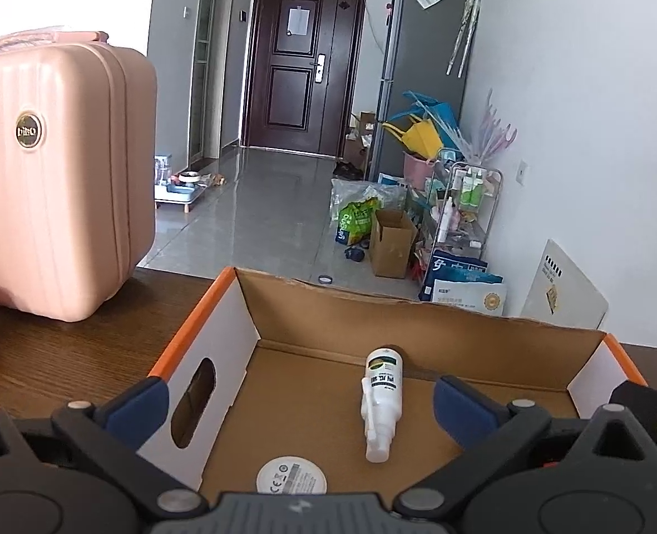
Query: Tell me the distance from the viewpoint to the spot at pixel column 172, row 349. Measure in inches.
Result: 8.4
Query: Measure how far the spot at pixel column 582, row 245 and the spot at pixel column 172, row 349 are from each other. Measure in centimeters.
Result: 120.1
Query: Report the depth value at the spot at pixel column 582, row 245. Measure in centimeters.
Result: 106.8
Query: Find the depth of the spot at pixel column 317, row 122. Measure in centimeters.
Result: 433.9
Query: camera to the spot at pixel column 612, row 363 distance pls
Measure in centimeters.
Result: 28.1
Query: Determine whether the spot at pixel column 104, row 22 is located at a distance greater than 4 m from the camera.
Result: no
